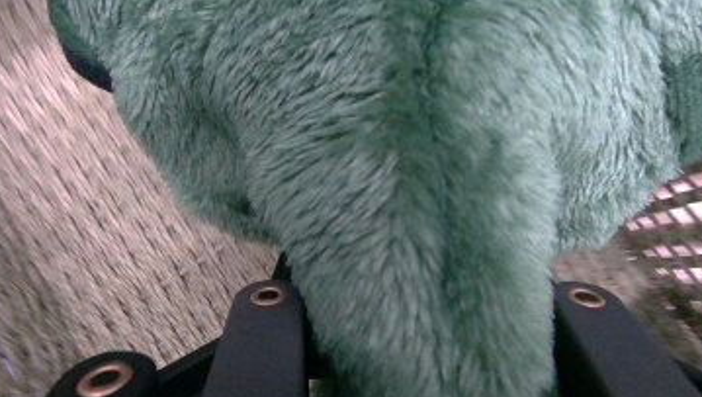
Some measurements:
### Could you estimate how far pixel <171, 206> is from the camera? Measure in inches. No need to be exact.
9 inches, roughly.

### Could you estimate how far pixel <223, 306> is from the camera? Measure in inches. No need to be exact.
8 inches, roughly.

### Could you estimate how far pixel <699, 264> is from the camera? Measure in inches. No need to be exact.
7 inches, roughly.

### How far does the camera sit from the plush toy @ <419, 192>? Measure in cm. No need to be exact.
Maybe 6 centimetres.

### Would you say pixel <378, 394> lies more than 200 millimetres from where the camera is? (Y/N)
N

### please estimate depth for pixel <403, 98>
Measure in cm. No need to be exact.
6 centimetres, roughly.

